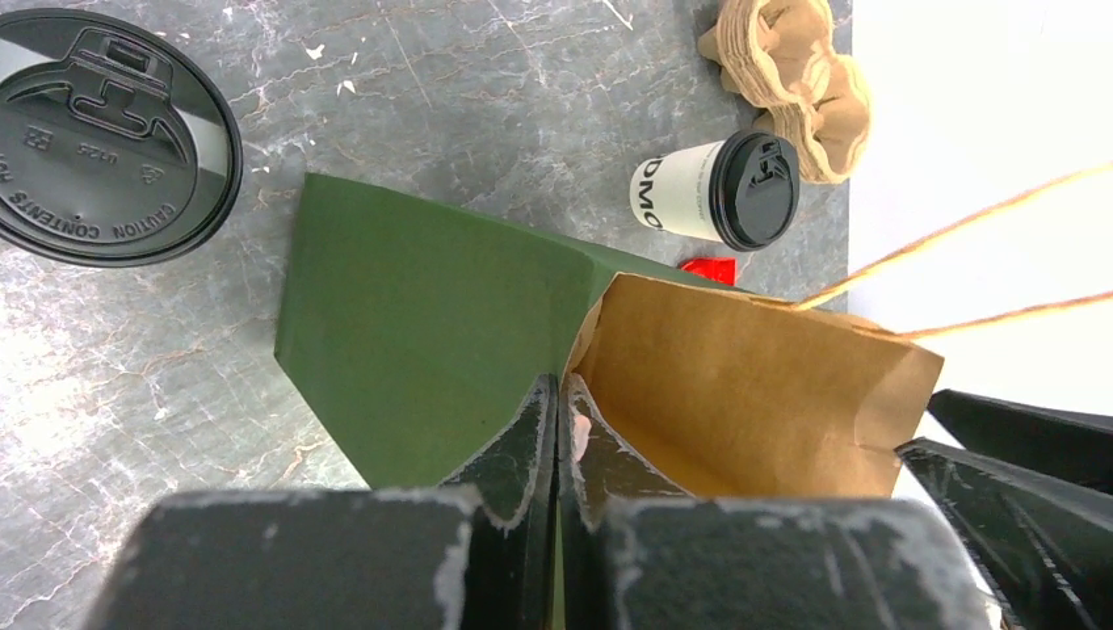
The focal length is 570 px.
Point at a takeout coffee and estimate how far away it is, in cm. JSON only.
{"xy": [717, 190], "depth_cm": 40.0}
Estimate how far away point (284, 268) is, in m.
0.345
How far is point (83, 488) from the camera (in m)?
0.304
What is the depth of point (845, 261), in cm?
72.4
